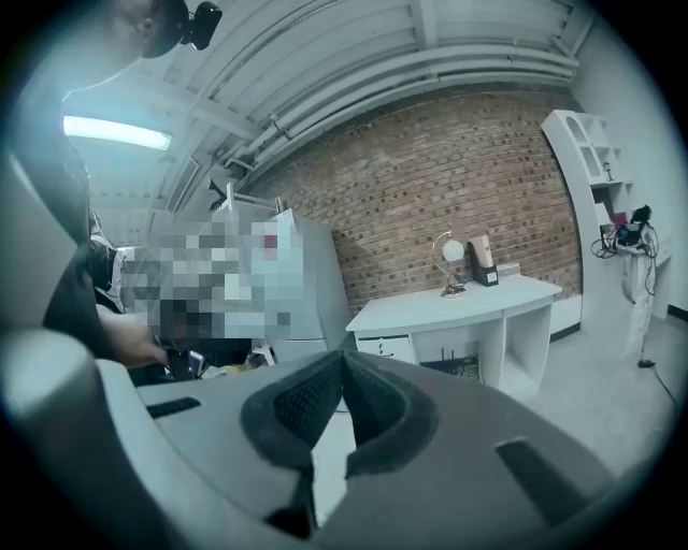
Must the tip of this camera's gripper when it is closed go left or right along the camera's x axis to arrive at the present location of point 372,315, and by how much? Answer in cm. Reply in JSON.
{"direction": "right", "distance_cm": 18.7}

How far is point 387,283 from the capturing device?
135.9 cm

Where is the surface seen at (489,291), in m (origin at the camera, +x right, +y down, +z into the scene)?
(0.866, 0.110, 0.775)

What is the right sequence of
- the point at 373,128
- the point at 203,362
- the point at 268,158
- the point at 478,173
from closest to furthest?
the point at 203,362 < the point at 478,173 < the point at 373,128 < the point at 268,158

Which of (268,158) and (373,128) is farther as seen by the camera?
(268,158)

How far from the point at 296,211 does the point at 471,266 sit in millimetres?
1702

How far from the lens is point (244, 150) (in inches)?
49.71

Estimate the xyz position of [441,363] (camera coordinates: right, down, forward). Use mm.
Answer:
(833, 782, 1171)

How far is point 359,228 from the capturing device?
138.4cm

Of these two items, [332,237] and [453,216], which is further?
[332,237]

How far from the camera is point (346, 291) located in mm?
1516

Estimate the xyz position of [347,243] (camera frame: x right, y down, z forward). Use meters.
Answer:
(0.027, -0.271, 1.444)

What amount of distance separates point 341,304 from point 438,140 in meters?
1.61

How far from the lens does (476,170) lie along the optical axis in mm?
937

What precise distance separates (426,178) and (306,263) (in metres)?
1.14

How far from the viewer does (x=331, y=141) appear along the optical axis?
1346 millimetres

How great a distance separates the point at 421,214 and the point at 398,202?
214 mm

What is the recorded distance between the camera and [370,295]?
1433mm

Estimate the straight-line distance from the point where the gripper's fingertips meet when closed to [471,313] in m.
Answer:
0.81

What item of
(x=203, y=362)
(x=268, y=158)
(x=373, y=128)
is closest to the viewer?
(x=203, y=362)

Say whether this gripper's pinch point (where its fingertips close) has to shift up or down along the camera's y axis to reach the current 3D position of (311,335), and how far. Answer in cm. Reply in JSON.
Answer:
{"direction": "down", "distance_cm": 35.0}

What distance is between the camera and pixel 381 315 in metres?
0.98

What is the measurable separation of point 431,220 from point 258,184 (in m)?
2.03

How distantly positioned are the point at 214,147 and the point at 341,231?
186.6 cm

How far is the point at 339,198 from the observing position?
4.627 feet

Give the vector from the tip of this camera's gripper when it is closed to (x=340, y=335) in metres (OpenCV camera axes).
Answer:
(-0.028, 0.423, 1.078)

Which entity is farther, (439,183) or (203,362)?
(439,183)
